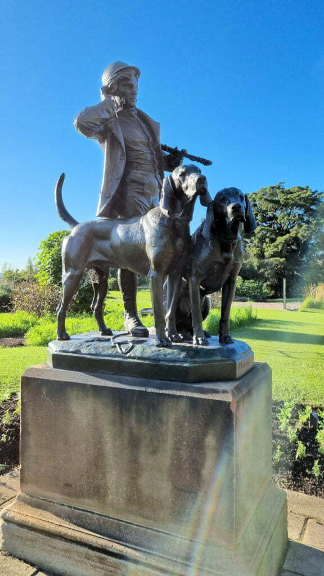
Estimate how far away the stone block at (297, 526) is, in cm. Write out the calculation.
Endpoints: (296, 514), (292, 540)
Physical size ≈ 19.5 cm
Apparent size = √((296 - 292)² + (540 - 514)²) = 26 px
Focal length ≈ 370 px
Distance = focal length · physical size / apparent size = 370 · 19.5 / 26 = 277.5 cm
